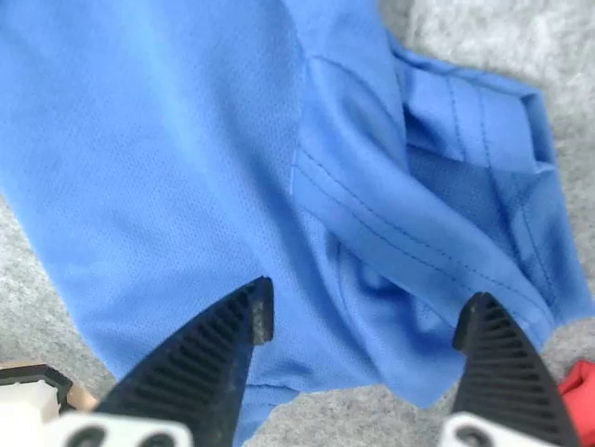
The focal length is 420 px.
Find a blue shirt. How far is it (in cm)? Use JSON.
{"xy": [187, 168], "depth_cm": 14.7}
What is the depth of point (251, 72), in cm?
13.0
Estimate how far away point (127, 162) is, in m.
0.150
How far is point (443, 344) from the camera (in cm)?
15.0
